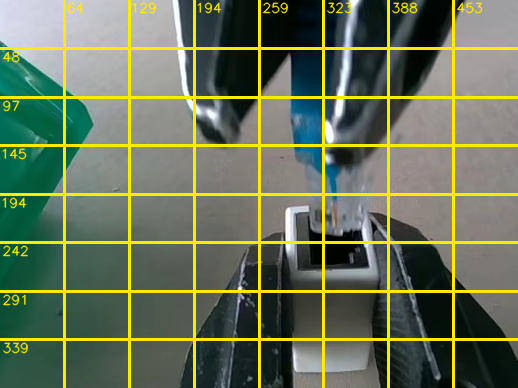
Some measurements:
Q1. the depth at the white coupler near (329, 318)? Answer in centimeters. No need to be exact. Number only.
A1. 9

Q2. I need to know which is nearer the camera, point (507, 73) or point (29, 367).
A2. point (29, 367)

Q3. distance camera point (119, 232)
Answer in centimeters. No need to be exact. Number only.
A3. 15

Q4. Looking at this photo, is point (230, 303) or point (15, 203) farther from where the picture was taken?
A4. point (15, 203)

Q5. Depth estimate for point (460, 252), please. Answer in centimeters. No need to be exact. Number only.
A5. 13

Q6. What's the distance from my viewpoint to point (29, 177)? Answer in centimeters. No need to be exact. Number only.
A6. 14

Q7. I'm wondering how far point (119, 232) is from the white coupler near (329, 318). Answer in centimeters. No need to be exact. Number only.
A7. 8

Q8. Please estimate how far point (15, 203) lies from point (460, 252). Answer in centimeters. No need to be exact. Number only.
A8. 13

